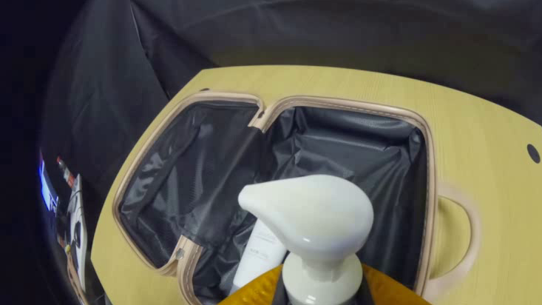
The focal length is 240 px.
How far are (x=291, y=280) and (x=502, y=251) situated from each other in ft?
0.964

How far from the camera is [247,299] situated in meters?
0.096

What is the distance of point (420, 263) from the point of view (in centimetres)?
15.3

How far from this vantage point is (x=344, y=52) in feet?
1.533

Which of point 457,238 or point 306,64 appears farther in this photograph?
point 306,64

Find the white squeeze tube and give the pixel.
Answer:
[260,255]

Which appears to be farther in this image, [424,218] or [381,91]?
[381,91]

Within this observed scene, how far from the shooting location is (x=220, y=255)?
0.834ft

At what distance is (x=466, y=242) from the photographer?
0.186 m

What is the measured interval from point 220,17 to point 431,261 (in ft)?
2.442

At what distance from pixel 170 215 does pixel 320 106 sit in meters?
0.294

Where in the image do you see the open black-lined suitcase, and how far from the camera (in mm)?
[357,147], 322 mm

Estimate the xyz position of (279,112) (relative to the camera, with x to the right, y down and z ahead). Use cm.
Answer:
(1.2, -7.0, 35.0)

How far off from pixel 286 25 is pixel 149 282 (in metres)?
0.646

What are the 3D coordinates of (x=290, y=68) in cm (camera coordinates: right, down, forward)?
(4.1, -24.9, 56.6)

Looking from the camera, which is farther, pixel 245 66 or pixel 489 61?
pixel 245 66

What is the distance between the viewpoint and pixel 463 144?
28.0 cm

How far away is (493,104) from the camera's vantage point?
31.7 cm

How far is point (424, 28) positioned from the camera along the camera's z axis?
12.30 inches
